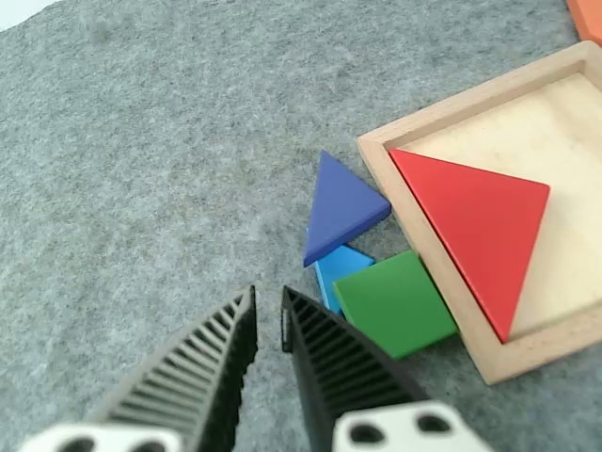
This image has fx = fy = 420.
Input: Which is closest to the camera between pixel 317,235 and pixel 126,277?
[A] pixel 126,277
[B] pixel 317,235
Output: B
Input: Which is closest to the camera between pixel 135,403 and pixel 481,331?
[A] pixel 135,403
[B] pixel 481,331
Output: A
Input: Which is closest to the camera between pixel 49,183 and pixel 195,266?
[A] pixel 49,183
[B] pixel 195,266
Output: B
